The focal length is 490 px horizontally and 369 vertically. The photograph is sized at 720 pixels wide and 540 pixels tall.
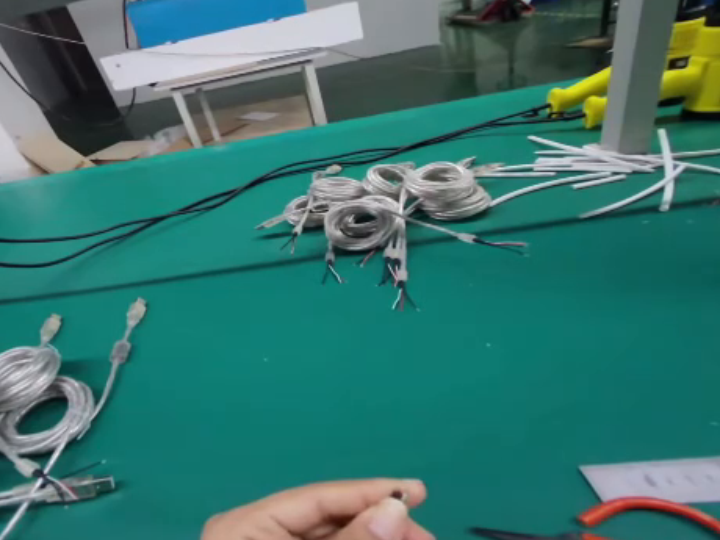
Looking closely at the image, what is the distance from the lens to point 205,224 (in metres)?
0.68

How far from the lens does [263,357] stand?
448mm

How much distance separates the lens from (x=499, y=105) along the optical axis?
37.61 inches

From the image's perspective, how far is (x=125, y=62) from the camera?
2.09m

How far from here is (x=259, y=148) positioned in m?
0.90

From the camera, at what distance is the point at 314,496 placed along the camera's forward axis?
0.21 m

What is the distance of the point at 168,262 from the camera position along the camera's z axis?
1.991 ft

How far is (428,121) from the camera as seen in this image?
93.9 centimetres
